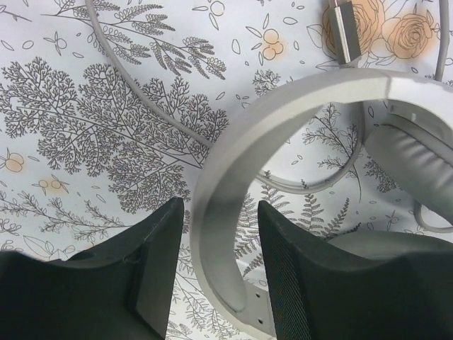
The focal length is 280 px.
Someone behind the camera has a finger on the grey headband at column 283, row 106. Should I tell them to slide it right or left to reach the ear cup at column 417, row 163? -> Right.
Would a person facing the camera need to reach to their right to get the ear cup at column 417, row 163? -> No.
